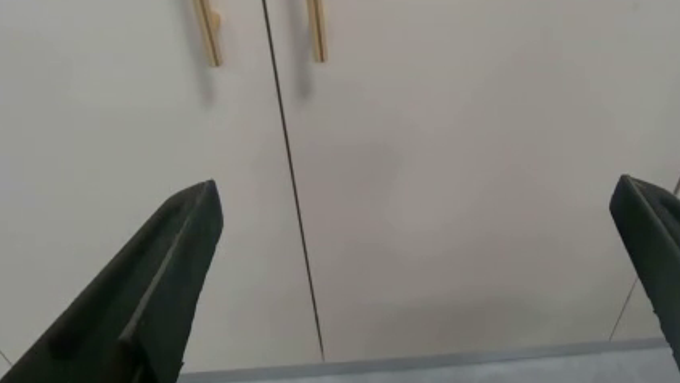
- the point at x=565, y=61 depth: 45 cm
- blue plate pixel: Not found
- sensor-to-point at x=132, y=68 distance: 45 cm
